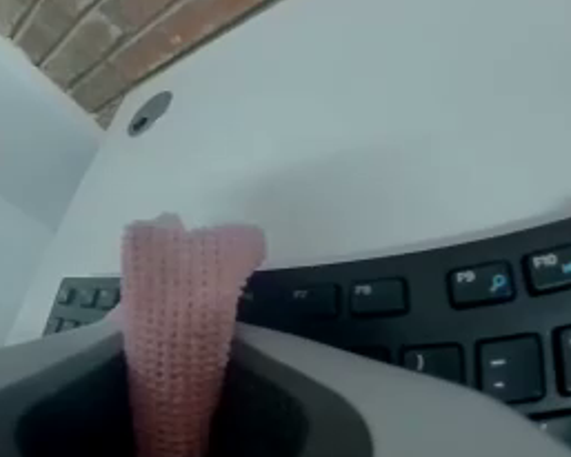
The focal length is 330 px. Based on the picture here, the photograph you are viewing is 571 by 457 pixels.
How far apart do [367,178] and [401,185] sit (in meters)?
0.016

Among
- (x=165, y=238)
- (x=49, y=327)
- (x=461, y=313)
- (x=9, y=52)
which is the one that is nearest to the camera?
(x=165, y=238)

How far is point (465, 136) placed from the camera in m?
0.145

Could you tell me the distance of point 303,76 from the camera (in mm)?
223

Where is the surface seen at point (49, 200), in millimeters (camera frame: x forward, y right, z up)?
(399, -329, 29)

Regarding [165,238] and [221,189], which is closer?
[165,238]

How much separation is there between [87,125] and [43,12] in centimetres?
19.8

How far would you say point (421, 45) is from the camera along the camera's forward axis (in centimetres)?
18.0

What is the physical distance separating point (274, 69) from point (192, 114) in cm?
8.5

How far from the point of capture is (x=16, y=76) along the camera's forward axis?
0.342 m

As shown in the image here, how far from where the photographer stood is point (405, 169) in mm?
153

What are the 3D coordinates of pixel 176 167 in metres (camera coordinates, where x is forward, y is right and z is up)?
(0.246, -0.082, 0.046)

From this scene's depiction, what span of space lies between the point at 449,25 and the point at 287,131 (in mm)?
115

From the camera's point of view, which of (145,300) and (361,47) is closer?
(145,300)

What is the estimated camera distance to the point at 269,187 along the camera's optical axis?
0.188 metres

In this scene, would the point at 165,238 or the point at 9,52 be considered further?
the point at 9,52

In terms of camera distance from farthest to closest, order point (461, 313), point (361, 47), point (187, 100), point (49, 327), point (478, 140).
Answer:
point (187, 100) → point (361, 47) → point (49, 327) → point (478, 140) → point (461, 313)

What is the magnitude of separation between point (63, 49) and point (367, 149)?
1.390ft

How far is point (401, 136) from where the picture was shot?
0.162m

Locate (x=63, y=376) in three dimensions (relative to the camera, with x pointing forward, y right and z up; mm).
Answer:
(62, -46, -35)

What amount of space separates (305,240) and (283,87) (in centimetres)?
12.4

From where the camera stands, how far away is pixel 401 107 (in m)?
0.169

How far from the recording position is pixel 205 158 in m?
0.234
